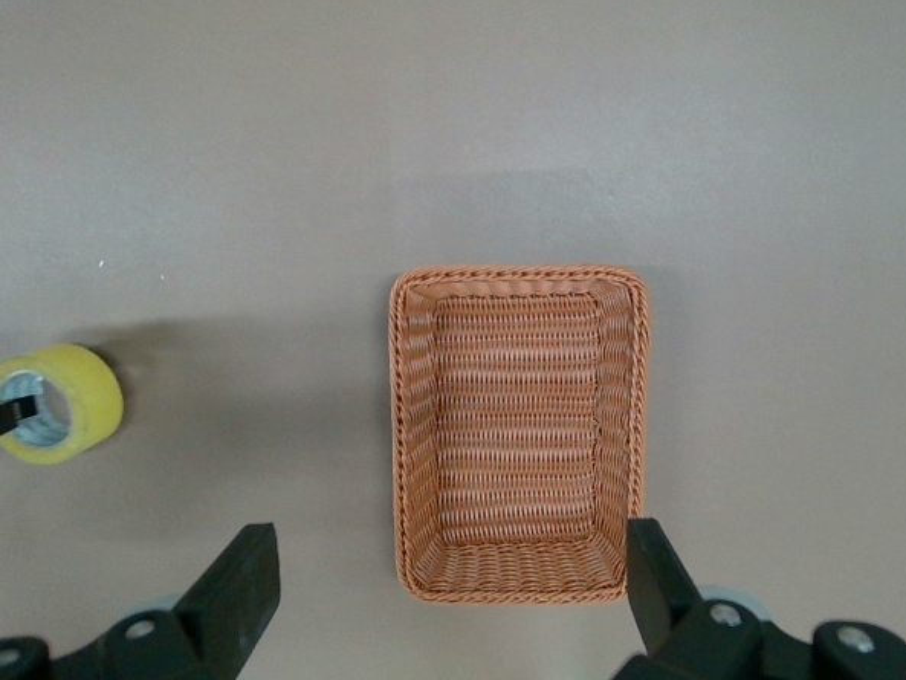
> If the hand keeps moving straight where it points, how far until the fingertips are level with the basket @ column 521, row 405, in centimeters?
Approximately 43.9 cm.
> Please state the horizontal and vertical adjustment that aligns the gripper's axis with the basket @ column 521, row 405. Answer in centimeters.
Move the gripper 4.5 cm right and 8.4 cm down.
